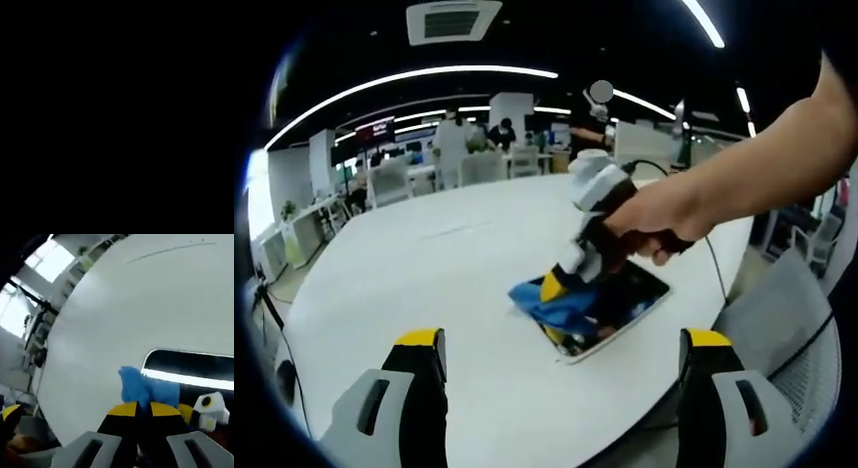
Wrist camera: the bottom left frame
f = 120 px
The camera depth at pixel (198, 364) is 11.2cm.
The estimated depth of pixel (46, 343) from the camera is 56.2cm.
The distance between the lens and the soft blue cloth at (145, 386) is 11.2cm.
